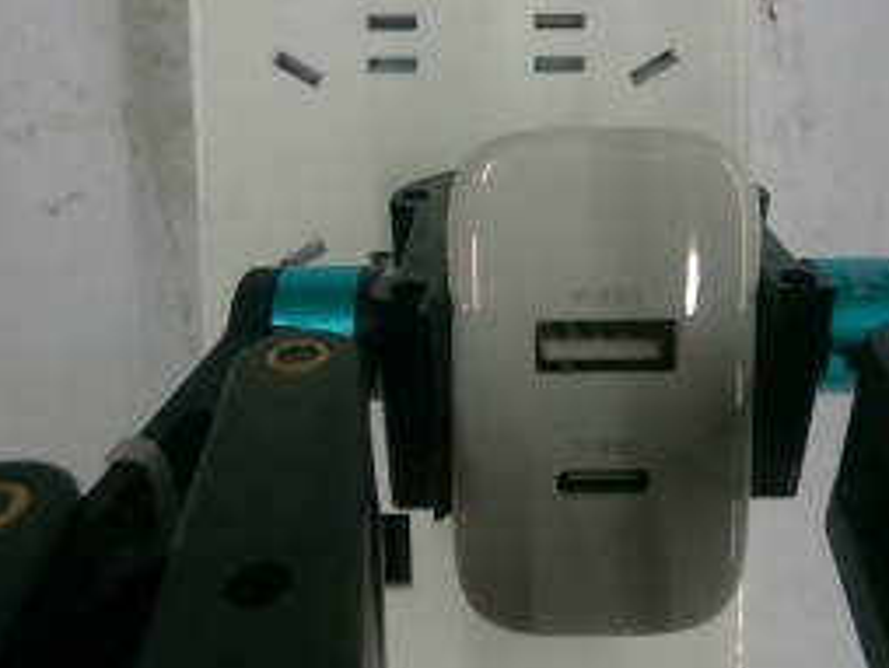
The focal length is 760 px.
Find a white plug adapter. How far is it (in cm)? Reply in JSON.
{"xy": [607, 232], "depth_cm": 8.5}
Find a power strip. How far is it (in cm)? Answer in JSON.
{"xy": [453, 1], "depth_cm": 11.3}
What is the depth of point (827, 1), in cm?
14.2
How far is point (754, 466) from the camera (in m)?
0.093
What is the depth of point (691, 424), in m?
0.087
